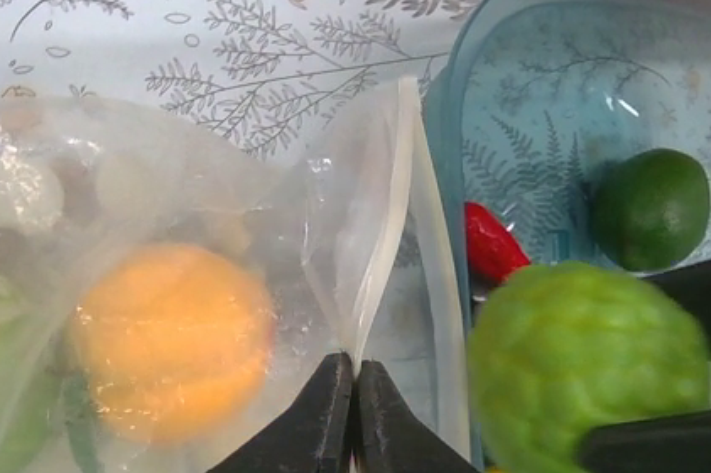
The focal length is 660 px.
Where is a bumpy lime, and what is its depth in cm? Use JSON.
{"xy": [578, 347], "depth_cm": 17.8}
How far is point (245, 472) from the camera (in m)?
0.082
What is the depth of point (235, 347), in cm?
24.5
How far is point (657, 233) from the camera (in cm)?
38.2
